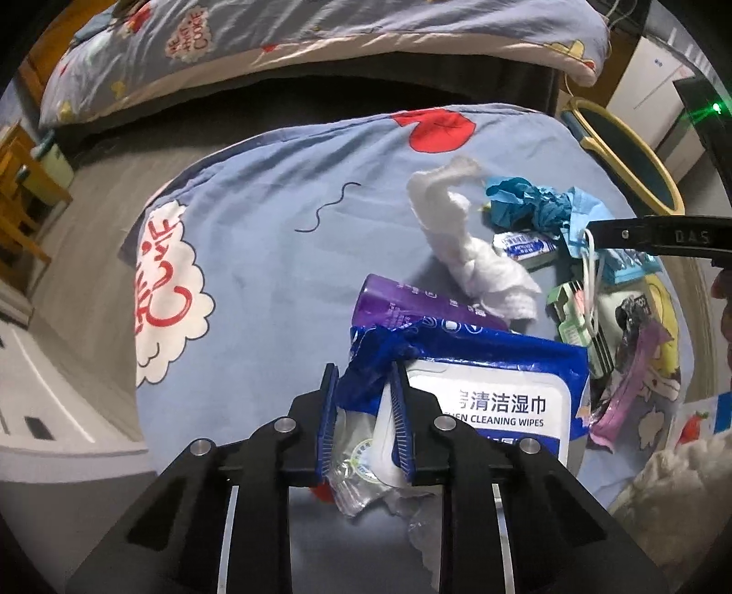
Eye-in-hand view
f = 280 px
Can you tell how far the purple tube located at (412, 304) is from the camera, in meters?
Measured from the camera, the purple tube located at (412, 304) is 0.137 m away.
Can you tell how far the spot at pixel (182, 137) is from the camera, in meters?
Measured from the camera, the spot at pixel (182, 137) is 0.592 m away.
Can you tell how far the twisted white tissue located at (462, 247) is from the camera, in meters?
Measured from the camera, the twisted white tissue located at (462, 247) is 0.153 m away.
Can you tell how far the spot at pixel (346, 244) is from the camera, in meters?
Measured from the camera, the spot at pixel (346, 244) is 0.188 m away.
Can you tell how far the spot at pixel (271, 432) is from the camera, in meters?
Measured from the camera, the spot at pixel (271, 432) is 0.074 m away.
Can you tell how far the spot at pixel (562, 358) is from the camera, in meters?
Measured from the camera, the spot at pixel (562, 358) is 0.119 m away.
